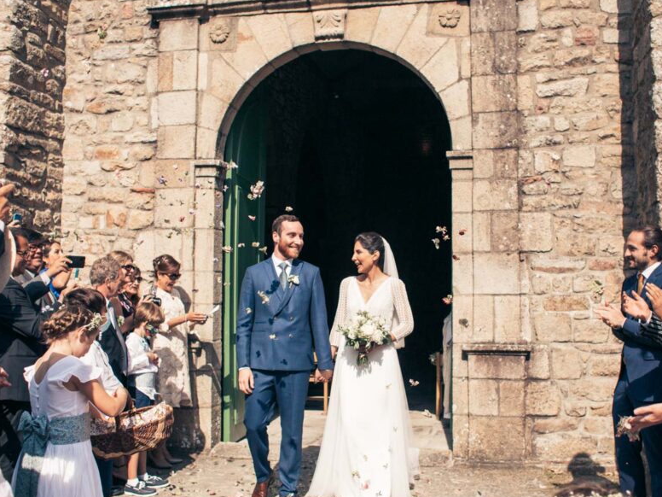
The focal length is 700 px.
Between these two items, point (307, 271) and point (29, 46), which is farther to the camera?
point (29, 46)

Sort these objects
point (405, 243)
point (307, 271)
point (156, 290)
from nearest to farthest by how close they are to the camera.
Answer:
point (307, 271) → point (156, 290) → point (405, 243)

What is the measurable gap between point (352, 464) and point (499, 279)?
6.91 ft

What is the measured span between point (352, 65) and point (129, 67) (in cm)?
611

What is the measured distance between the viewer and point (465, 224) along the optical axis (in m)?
6.06

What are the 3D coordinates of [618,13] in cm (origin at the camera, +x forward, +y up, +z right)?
(602, 205, 251)

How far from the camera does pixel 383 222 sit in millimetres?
14331

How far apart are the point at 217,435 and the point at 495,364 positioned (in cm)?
265

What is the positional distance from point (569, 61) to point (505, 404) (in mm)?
3026

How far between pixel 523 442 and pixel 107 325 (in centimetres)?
347

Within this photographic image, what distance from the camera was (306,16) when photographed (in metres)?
6.53

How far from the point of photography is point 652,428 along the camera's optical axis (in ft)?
13.2

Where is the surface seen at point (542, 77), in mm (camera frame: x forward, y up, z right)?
(6095, 1504, 1858)

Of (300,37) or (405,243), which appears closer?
(300,37)

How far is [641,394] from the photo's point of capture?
412 centimetres

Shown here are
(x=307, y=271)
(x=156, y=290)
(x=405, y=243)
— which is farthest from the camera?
(x=405, y=243)

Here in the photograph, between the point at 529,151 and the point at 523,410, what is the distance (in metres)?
2.23

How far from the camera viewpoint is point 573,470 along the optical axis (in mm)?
5667

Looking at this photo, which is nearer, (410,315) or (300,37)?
(410,315)

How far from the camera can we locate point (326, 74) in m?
12.0

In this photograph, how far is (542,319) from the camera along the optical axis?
5917mm

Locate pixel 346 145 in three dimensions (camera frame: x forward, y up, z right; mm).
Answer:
(13017, 1918, 297)

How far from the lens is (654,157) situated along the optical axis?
5.15 meters
